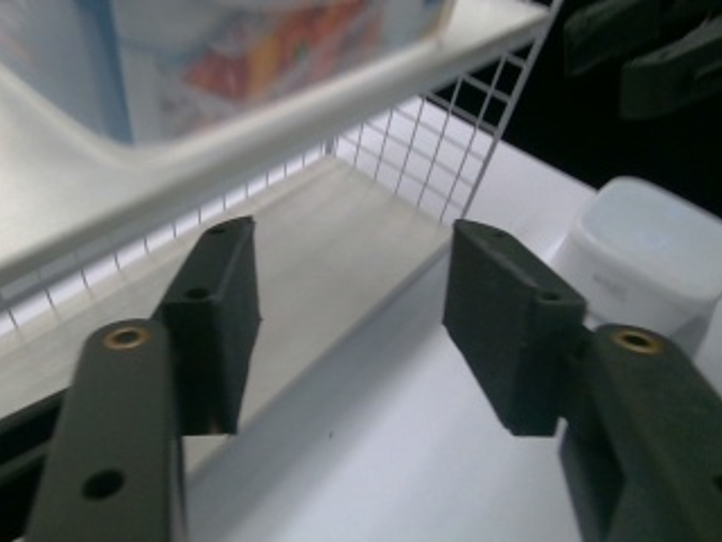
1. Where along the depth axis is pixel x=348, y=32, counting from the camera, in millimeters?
~180 millimeters
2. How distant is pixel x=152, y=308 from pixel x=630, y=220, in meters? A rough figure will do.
~0.38 meters
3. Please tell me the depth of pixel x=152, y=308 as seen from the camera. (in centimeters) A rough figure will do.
~33 centimeters
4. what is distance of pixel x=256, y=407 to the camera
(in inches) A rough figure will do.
~12 inches
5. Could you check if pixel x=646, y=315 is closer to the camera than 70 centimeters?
yes
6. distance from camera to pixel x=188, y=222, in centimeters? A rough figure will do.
~39 centimeters
